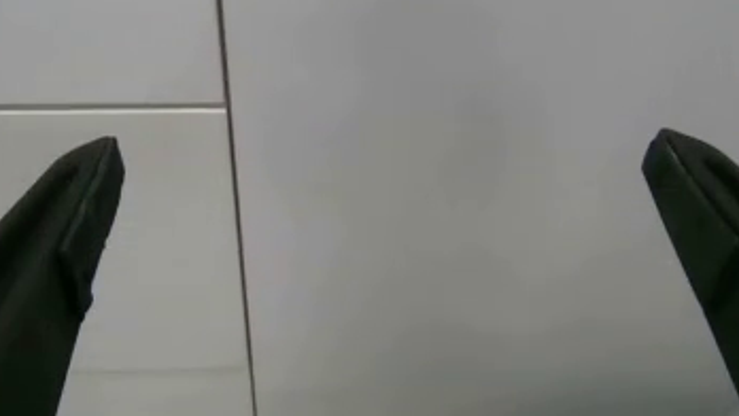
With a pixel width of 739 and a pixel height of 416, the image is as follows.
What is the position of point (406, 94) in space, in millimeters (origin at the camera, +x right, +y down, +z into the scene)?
(18, -56, 340)

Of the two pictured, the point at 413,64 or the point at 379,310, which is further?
the point at 379,310

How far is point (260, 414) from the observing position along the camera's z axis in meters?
0.526

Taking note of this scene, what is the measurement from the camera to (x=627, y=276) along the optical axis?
45.6 centimetres

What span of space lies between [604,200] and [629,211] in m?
0.021

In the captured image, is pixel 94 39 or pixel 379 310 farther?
pixel 379 310

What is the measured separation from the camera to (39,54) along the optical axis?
305mm

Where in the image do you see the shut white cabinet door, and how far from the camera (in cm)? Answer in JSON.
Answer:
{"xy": [555, 128], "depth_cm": 36.5}

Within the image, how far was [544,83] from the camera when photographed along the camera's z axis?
34.4cm

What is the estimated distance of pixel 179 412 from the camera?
513 millimetres

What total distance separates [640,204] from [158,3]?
0.289 m

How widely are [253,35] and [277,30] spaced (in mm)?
11

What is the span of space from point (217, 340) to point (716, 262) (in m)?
0.393

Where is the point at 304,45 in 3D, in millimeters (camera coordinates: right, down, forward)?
(-30, -75, 315)

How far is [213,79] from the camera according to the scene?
323 millimetres

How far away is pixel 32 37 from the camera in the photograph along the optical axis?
0.300 m

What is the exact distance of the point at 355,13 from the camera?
307 millimetres
